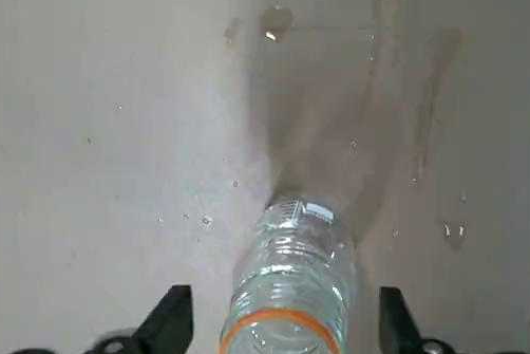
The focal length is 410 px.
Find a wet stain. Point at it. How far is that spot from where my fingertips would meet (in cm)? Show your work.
Where the fingertips would meet: at (287, 300), depth ~ 15.6 cm
Wet stain: at (447, 40), depth ~ 19.8 cm
Forward = object depth - fingertip depth = 19.8 - 15.6 = 4.2 cm
Right of the fingertips ~ 7.5 cm
Down from the fingertips ~ -11.2 cm
Straight-line distance = sqrt(forward**2 + right**2 + down**2) = sqrt(4.2**2 + 7.5**2 + (-11.2)**2) = 14.1 cm
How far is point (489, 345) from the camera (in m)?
0.243
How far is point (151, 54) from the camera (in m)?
0.210
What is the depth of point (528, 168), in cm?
21.2
